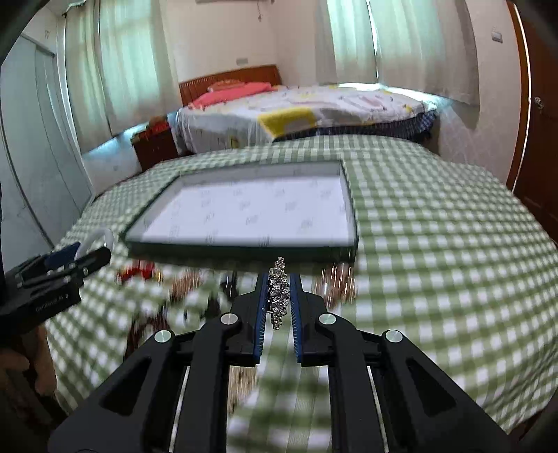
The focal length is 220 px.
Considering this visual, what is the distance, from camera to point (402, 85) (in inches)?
47.06

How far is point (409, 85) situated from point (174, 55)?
2488 millimetres

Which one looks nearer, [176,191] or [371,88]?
[176,191]

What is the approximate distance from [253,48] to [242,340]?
10.533 feet

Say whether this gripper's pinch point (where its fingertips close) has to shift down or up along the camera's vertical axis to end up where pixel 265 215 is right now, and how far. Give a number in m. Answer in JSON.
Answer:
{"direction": "up", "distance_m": 0.050}

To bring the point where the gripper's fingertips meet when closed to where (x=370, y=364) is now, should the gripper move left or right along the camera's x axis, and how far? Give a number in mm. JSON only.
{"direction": "right", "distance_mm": 31}

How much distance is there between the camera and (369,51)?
4.105 feet

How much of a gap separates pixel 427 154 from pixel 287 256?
19.09 inches

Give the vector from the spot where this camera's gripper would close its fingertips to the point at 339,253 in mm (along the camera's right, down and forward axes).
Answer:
(57, -9, 72)

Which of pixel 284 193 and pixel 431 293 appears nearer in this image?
pixel 431 293

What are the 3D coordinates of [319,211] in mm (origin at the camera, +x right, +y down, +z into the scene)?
(56, -18, 291)

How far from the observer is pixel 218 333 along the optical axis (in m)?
0.067

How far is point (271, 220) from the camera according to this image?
292 millimetres

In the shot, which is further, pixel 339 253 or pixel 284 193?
pixel 284 193

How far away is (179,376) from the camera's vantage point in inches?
2.19

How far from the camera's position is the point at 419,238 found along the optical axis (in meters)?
0.224

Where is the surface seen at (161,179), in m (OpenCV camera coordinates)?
(-0.313, -0.121, 0.506)

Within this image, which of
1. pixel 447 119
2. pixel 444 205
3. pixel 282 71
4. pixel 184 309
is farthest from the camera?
pixel 282 71

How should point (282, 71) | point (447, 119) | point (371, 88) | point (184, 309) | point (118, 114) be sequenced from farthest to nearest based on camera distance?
point (282, 71) → point (118, 114) → point (371, 88) → point (447, 119) → point (184, 309)

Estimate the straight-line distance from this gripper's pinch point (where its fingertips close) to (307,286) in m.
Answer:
0.081

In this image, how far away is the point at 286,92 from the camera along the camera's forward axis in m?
1.496

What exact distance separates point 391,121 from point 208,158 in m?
0.937

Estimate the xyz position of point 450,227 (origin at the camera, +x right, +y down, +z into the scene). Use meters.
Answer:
(0.235, 0.004, 0.226)

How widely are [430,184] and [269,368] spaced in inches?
14.87

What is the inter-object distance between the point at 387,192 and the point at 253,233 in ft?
0.714

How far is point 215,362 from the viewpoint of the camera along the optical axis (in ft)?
0.171

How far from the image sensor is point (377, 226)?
25.3cm
